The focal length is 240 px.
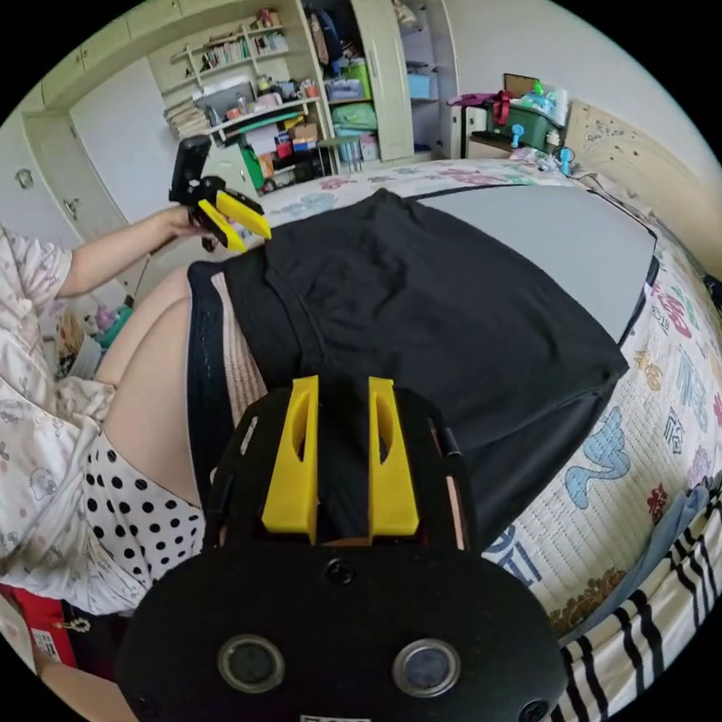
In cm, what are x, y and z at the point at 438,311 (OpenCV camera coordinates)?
(12.1, -7.9, 37.1)

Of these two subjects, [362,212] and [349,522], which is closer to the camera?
[349,522]

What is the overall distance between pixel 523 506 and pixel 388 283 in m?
0.388

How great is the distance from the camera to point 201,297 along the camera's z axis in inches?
15.11

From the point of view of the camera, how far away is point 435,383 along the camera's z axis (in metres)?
0.302

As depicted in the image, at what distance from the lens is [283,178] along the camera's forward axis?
9.090 feet

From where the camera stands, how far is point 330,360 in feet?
1.095

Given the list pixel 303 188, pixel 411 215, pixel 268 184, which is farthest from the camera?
pixel 268 184

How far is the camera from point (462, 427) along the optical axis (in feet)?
0.871

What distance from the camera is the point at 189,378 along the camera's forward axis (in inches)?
11.44

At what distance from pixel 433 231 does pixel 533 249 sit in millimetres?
228

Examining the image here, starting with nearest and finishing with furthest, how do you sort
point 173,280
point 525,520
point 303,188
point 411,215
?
point 525,520 < point 173,280 < point 411,215 < point 303,188

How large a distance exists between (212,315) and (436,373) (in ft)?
1.237

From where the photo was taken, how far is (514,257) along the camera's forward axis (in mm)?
414

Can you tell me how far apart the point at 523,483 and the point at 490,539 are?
0.075 metres

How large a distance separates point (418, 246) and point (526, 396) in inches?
14.13

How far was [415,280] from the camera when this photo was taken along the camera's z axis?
41.6 centimetres

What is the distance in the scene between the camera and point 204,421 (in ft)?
0.890

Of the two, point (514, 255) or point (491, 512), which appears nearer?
point (491, 512)

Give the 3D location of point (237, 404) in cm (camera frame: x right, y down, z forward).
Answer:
(-17.2, 5.8, 30.9)

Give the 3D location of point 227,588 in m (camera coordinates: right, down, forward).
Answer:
(-0.029, 0.050, 0.033)

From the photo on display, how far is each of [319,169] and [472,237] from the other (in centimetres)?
289.2

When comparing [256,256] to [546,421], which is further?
[256,256]
